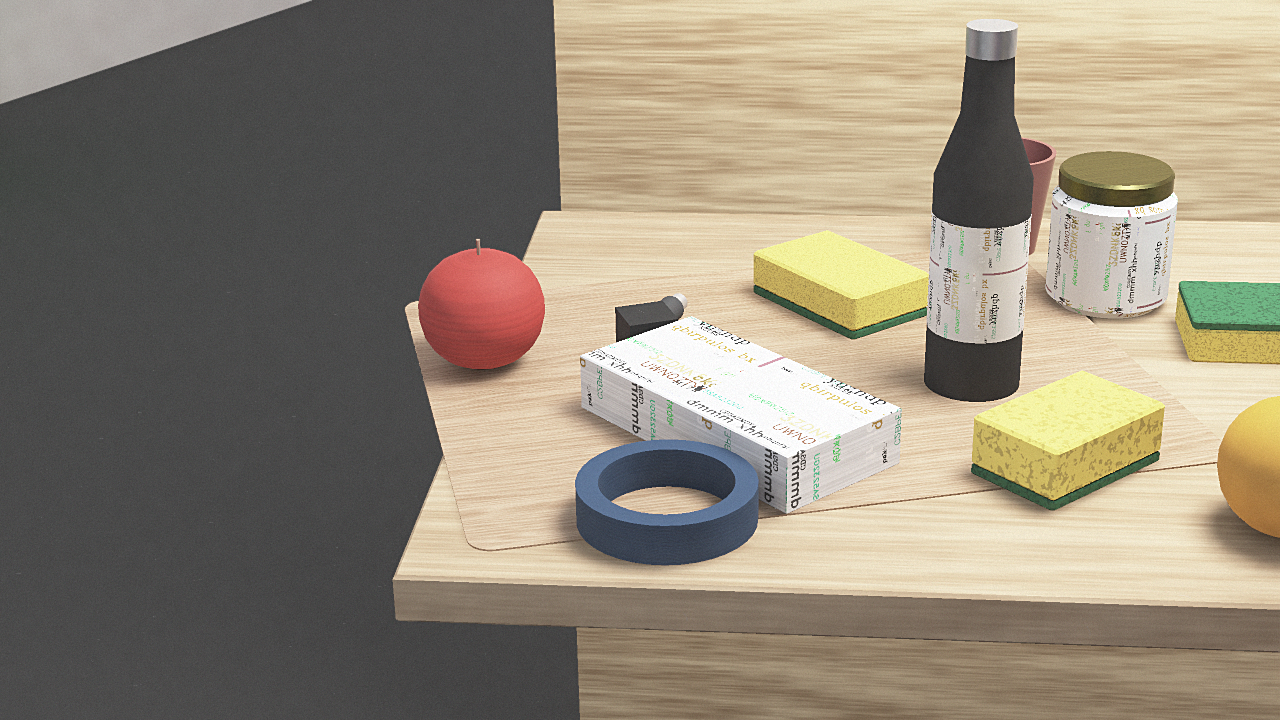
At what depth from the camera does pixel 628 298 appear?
1.369 metres

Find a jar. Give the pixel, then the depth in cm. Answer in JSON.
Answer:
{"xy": [1111, 234], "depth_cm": 129.0}

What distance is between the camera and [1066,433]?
1081mm

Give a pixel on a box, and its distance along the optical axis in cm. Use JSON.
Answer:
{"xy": [744, 408], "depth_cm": 112.0}

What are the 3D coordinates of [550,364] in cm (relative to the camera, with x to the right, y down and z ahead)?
(-5.9, 0.3, 126.9)

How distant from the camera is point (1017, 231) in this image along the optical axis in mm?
1165

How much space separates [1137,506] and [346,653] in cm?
149.0

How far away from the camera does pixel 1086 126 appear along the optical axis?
1.653 m

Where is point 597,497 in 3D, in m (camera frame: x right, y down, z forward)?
(-0.023, 0.075, 1.051)

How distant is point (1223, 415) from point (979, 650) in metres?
0.736

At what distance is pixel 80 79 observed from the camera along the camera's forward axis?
15.611 ft

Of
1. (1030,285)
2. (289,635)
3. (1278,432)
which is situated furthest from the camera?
(289,635)

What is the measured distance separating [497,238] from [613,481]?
2.642 metres

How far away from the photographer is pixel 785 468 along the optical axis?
106.8 centimetres

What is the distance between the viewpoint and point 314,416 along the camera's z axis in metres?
3.011

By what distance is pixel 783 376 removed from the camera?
1159 millimetres

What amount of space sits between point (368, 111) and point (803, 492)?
11.565ft

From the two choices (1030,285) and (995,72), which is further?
(1030,285)

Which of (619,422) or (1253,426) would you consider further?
(619,422)
